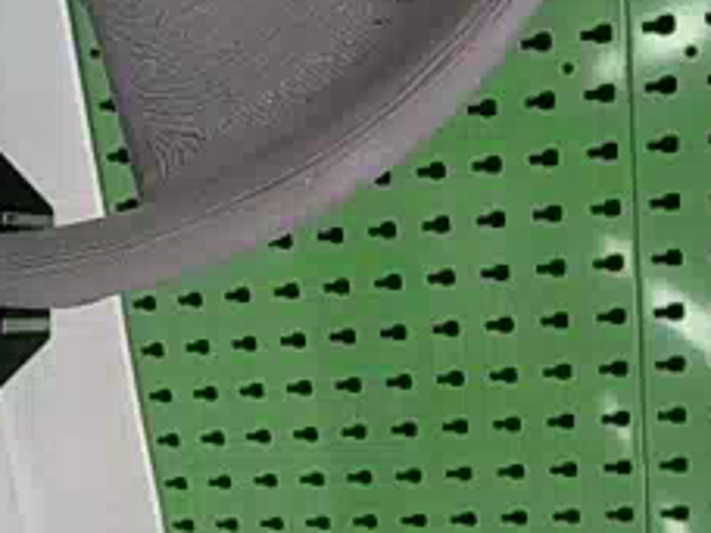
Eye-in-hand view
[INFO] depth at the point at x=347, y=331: 66.0 centimeters
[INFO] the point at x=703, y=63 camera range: 58.2 centimeters
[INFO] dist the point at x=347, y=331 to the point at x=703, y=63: 39.0 centimeters
